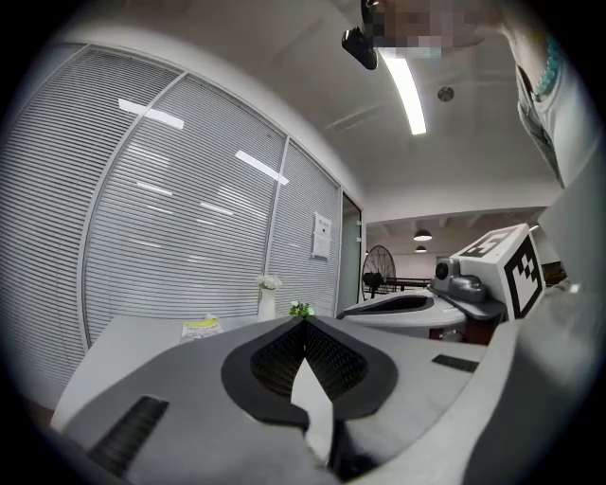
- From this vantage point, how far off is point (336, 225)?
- 195.7 cm
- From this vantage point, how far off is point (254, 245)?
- 101.6 cm
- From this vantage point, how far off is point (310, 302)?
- 144.8 cm
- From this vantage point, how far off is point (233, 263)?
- 88.8 cm
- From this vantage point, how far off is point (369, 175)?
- 294.0 cm
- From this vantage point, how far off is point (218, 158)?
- 81.6 cm
